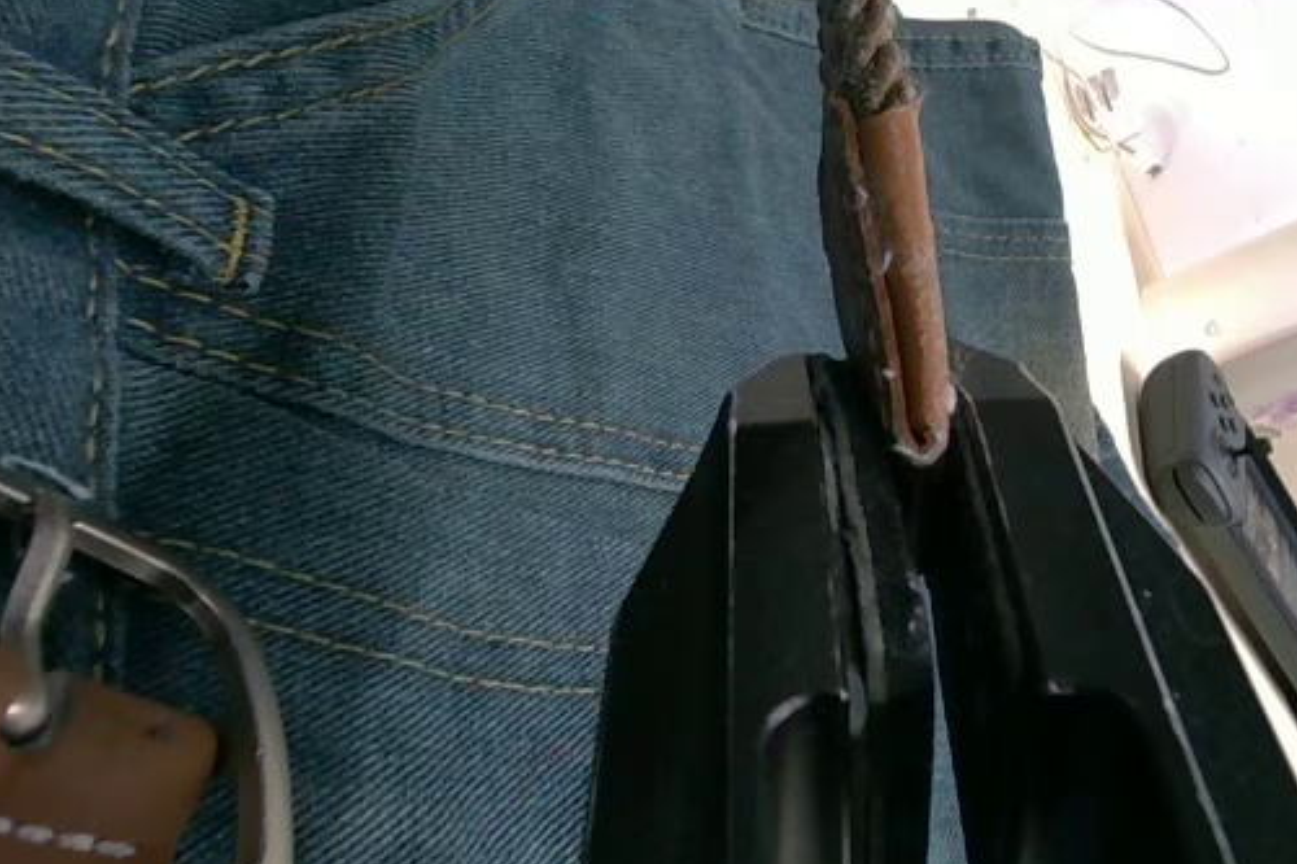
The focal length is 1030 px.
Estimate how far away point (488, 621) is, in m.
0.14
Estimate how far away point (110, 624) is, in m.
0.10
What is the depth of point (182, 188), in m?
0.12
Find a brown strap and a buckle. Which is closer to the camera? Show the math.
Brown strap: pixel (878, 211), depth ≈ 7.0 cm
Buckle: pixel (265, 800), depth ≈ 10.0 cm
Compare the depths: 7.0 < 10.0
Closer: brown strap
